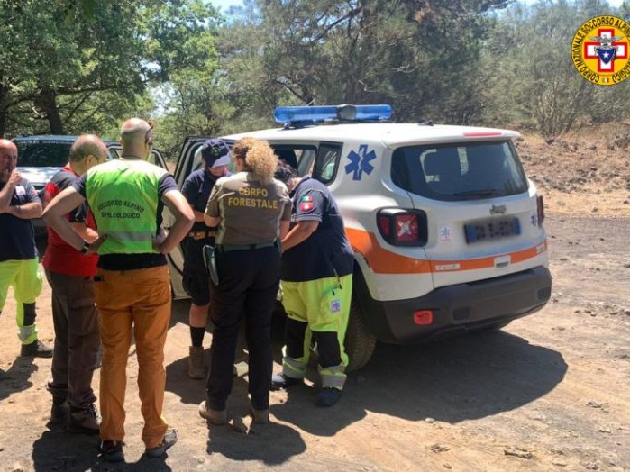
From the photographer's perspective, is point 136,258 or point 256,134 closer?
point 136,258

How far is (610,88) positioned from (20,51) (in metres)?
22.6

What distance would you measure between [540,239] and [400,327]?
4.61ft

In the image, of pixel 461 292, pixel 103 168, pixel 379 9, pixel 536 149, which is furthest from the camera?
pixel 379 9

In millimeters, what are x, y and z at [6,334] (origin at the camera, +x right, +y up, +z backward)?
(-2694, -863, -5839)

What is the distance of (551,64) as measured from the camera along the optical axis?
2753cm

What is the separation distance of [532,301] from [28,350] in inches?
155

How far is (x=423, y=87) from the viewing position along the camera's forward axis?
28735mm

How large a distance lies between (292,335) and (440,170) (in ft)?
5.13

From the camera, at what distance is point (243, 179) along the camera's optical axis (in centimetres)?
394

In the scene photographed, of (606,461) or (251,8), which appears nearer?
(606,461)

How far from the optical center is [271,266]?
3943mm

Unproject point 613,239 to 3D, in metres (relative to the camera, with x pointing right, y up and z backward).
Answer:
(4.67, -0.05, -10.49)

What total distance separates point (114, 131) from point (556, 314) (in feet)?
74.4

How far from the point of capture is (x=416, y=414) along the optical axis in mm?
4369

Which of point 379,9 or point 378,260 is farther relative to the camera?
point 379,9

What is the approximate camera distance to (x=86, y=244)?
11.5 feet

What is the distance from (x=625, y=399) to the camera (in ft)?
14.9

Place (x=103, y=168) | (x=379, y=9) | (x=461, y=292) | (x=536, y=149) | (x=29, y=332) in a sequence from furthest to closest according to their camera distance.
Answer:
(x=379, y=9) > (x=536, y=149) > (x=29, y=332) > (x=461, y=292) > (x=103, y=168)

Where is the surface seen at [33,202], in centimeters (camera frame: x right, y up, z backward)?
(-207, 25, -491)

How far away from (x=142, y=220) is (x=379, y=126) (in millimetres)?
2403

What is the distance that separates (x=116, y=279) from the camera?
11.2ft

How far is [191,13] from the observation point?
65.2 ft
